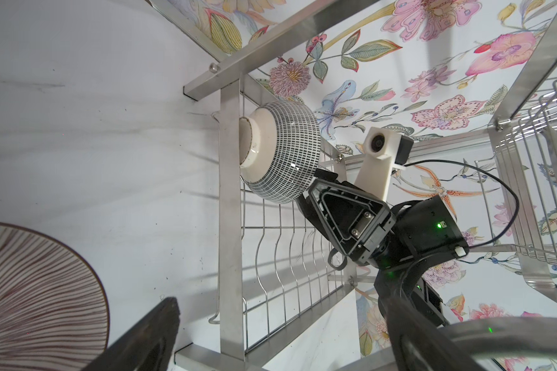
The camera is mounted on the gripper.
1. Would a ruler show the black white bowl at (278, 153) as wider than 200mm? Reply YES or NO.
NO
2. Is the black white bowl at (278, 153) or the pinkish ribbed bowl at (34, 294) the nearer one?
the pinkish ribbed bowl
